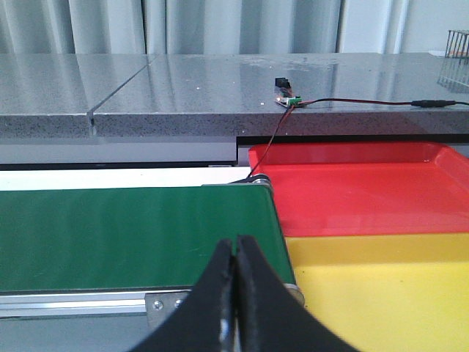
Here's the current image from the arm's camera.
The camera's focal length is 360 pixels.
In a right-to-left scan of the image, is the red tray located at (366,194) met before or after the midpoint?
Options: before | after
before
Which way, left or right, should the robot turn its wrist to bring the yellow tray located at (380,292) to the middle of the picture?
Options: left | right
right
